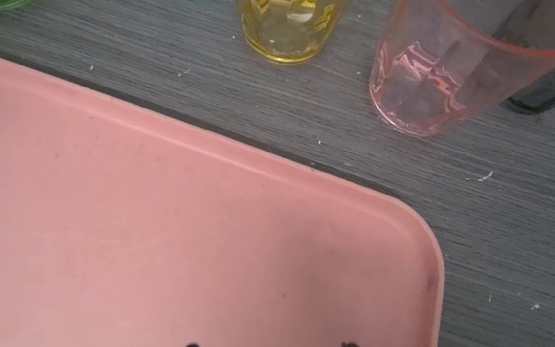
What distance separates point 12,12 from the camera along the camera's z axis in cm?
21.8

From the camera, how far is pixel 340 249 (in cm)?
18.3

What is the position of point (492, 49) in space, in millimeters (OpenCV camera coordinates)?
(82, -44, 125)

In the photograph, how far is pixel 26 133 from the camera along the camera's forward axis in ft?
0.62

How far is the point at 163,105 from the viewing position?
0.20m

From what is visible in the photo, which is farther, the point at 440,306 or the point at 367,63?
the point at 367,63

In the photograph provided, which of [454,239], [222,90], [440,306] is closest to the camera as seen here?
[440,306]

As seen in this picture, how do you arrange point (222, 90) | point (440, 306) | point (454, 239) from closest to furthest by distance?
point (440, 306) → point (454, 239) → point (222, 90)

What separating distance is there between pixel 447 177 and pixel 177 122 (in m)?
0.17

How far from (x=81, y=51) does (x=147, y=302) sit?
15.6 cm

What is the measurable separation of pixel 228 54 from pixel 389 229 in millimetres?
147

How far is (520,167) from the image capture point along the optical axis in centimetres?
21.0

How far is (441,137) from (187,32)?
0.18 meters

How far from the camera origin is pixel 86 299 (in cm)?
16.4

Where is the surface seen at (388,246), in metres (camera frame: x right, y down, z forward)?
(0.062, 0.039, 0.185)

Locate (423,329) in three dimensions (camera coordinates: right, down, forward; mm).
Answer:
(74, 74, 167)

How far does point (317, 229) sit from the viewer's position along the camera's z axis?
0.18m

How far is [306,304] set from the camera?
172mm

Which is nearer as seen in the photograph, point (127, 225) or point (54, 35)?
point (127, 225)

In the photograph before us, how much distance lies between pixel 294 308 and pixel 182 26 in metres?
0.18

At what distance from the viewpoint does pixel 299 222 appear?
186mm

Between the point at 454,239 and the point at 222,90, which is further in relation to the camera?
the point at 222,90

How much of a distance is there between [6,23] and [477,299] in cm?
33.1
